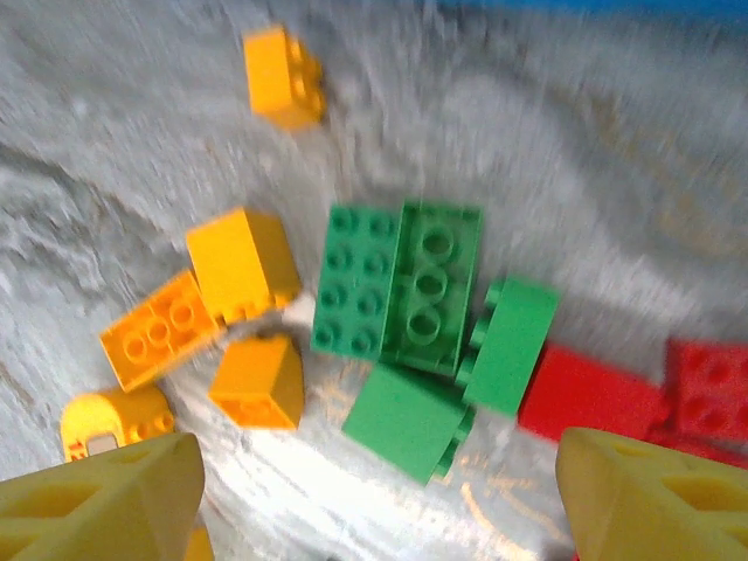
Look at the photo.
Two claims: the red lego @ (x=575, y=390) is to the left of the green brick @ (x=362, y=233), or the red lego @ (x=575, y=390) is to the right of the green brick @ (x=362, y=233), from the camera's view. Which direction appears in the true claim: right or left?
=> right
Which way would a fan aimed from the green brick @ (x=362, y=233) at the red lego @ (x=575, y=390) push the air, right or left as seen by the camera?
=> right
